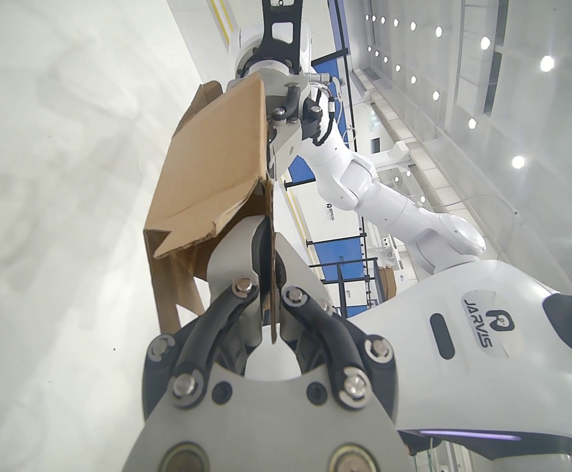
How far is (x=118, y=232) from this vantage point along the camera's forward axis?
26.8 centimetres

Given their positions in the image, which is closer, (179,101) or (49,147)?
(49,147)

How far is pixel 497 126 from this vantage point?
365.3 centimetres

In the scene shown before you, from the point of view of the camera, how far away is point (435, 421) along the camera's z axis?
0.31 m

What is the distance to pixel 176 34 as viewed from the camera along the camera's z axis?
42.9cm

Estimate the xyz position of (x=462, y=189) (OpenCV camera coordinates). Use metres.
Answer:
(3.763, -0.986, 4.791)

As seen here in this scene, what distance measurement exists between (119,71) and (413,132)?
6822mm

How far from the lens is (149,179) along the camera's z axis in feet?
1.09

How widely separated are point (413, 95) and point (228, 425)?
7.22m

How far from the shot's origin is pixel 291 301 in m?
0.09

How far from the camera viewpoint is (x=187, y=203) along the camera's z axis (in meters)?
0.10

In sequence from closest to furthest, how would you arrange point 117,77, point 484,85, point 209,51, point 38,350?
point 38,350 < point 117,77 < point 209,51 < point 484,85

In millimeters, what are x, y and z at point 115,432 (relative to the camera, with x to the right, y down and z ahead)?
(-191, 222, 219)

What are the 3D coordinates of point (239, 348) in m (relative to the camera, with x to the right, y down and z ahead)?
(-0.018, 0.044, 0.086)

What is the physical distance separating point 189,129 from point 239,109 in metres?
0.05

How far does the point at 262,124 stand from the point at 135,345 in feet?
1.02

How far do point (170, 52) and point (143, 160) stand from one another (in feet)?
0.87

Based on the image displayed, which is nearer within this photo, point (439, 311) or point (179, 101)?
point (439, 311)

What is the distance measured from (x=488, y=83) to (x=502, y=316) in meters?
5.20

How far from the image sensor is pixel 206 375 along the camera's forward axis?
0.193ft

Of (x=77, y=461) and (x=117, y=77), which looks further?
(x=117, y=77)

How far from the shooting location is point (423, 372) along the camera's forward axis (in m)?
0.34

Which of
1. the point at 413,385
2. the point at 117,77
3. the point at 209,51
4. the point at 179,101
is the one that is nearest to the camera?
the point at 117,77
